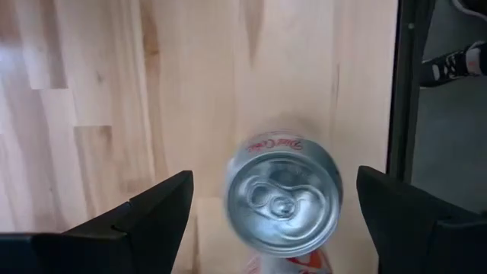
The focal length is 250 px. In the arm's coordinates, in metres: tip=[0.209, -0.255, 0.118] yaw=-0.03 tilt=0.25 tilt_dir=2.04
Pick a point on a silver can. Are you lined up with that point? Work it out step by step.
Silver can: at (283, 195)
Going straight down, the gripper lands at: (268, 171)
Offset right in the picture ≈ 0.007 m
Offset up in the picture ≈ -0.013 m
Picture right, in the arm's axes = (cos(yaw), sin(yaw)) = (cos(-0.03), sin(-0.03)) = (1.000, -0.030)
Picture up, in the arm's axes = (-sin(yaw), cos(yaw)) = (0.030, 1.000)
Move = offset right × picture right + offset up × picture up = 0.007 × (1.000, -0.030) + (-0.013) × (0.030, 1.000) = (0.007, -0.013) m
Target = tip + move = (0.209, -0.255) + (0.007, -0.013) = (0.216, -0.268) m
Distance to move = √(0.007² + (-0.013)²) = 0.015 m
Lined up (within 0.02 m)? 0.015 < 0.02, so yes
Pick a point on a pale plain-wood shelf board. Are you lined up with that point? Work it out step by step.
Pale plain-wood shelf board: at (144, 81)
Going straight down, the gripper lands at: (268, 171)
Offset right in the picture ≈ -0.128 m
Offset up in the picture ≈ 0.058 m
Picture right, in the arm's axes = (cos(yaw), sin(yaw)) = (cos(-0.03), sin(-0.03)) = (1.000, -0.030)
Picture up, in the arm's axes = (-sin(yaw), cos(yaw)) = (0.030, 1.000)
Move = offset right × picture right + offset up × picture up = -0.128 × (1.000, -0.030) + 0.058 × (0.030, 1.000) = (-0.126, 0.062) m
Target = tip + move = (0.209, -0.255) + (-0.126, 0.062) = (0.083, -0.193) m
Distance to move = √((-0.126)² + 0.062²) = 0.140 m
Lined up (within 0.02 m)? 0.140 ≥ 0.02, so no
